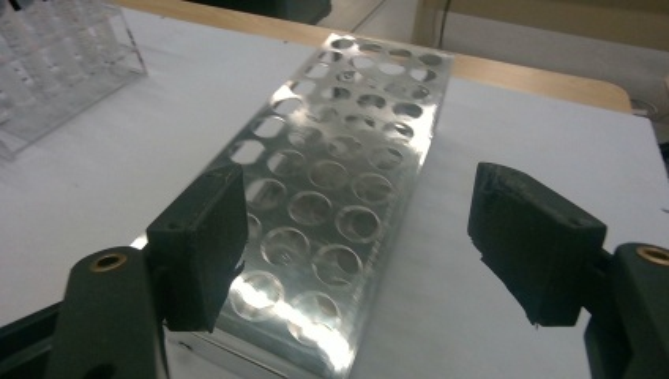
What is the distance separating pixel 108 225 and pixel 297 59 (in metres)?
0.268

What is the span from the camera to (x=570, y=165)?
291 mm

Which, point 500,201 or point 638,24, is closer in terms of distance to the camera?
point 500,201

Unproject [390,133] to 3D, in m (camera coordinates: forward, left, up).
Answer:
(0.196, -0.032, 0.032)

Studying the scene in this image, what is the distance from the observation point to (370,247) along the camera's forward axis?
0.496ft

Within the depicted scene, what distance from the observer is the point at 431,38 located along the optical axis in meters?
1.551

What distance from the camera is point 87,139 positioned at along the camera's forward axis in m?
0.305

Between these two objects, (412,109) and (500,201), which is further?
(412,109)

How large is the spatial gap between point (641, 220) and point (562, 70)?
187.9cm

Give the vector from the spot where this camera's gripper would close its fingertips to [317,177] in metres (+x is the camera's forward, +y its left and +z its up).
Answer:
(0.063, 0.017, 0.012)

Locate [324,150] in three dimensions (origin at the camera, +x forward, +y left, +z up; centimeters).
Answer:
(18.7, 0.5, 2.1)

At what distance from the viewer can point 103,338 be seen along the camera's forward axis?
0.165 ft

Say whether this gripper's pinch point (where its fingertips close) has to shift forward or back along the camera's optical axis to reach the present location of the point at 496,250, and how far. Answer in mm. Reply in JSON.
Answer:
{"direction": "back", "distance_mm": 26}

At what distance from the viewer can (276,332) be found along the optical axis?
0.426 ft

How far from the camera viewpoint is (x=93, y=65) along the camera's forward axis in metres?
0.330

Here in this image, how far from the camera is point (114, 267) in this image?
6.5cm

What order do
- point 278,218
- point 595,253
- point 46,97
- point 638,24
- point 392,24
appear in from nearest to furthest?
point 595,253
point 278,218
point 46,97
point 638,24
point 392,24

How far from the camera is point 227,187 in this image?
8.4 centimetres

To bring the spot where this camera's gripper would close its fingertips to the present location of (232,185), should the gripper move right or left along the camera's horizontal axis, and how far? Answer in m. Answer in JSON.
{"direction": "left", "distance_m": 0.034}

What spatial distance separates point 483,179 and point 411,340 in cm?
13.6

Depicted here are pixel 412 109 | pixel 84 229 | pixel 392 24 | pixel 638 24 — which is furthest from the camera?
pixel 392 24

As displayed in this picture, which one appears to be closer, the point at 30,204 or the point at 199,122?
the point at 30,204

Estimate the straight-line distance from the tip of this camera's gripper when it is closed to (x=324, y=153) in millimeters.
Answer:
79

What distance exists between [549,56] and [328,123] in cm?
214.8

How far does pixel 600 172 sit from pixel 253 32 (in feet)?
1.505

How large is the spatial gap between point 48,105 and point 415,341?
36.1 centimetres

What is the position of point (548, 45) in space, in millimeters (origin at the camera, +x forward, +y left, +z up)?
(1953, -1229, 828)
